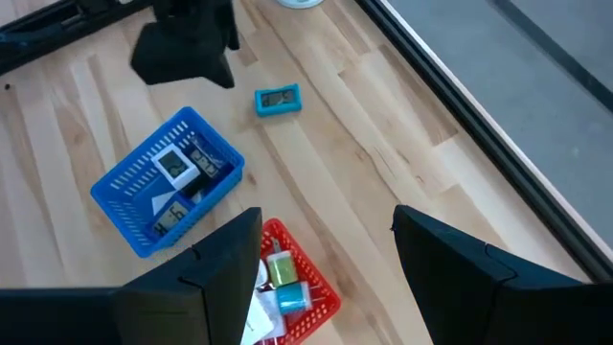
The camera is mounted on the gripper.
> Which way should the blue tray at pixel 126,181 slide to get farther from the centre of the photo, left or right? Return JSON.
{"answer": "left"}
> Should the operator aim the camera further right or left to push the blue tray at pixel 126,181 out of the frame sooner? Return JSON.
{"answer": "right"}
